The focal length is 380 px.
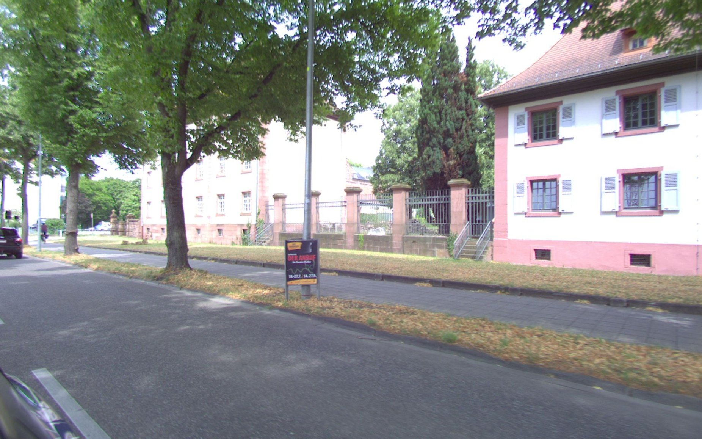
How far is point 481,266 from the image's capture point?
43.5ft

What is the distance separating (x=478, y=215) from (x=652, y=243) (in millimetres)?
6434

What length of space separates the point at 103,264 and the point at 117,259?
264cm

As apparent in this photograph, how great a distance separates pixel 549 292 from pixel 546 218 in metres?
9.31

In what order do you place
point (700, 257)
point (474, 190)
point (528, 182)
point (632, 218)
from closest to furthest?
point (700, 257), point (632, 218), point (528, 182), point (474, 190)

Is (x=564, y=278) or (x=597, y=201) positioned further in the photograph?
(x=597, y=201)

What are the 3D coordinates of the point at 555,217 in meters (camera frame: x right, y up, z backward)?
(8.41, 0.07, -15.78)

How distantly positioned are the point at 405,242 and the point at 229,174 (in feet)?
59.0

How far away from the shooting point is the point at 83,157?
18.2m

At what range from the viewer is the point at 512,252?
660 inches

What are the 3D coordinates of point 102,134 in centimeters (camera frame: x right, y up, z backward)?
(-1208, 403, -1801)

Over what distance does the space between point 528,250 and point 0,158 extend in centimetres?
4359

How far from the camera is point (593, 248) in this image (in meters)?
14.9

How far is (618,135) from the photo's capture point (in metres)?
14.5

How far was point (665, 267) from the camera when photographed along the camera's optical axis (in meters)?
13.5

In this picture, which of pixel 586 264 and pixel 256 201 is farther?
pixel 256 201

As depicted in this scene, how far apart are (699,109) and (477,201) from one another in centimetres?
841

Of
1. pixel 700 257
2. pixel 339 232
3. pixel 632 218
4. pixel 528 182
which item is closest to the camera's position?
pixel 700 257

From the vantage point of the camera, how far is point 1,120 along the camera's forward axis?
23.5m

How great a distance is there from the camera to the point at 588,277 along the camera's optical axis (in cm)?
1028

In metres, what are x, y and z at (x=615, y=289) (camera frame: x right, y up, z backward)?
(5.40, -1.38, -7.89)

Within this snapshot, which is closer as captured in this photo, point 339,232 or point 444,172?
point 444,172

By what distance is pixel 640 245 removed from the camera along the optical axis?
13945mm
